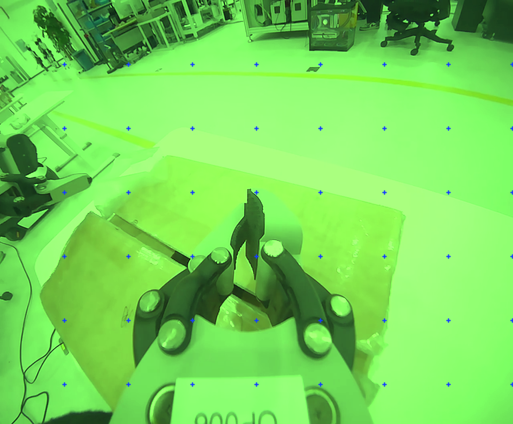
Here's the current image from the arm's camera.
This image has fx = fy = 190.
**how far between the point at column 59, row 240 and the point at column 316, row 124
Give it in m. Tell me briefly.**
Best guess: 1.58 metres.

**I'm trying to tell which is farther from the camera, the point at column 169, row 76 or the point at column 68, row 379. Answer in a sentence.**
The point at column 169, row 76 is more distant.

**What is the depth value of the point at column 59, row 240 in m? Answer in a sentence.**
Its depth is about 0.49 metres.

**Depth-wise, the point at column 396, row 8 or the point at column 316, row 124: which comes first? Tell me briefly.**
Going with the point at column 316, row 124.

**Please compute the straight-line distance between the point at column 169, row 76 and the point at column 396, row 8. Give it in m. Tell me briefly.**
2.90 metres or so.

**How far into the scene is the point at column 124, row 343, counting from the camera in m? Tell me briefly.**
0.15 metres from the camera.

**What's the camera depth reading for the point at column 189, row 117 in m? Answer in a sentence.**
I'd estimate 1.92 metres.

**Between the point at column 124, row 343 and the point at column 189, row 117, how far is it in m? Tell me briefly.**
Just about 2.09 metres.

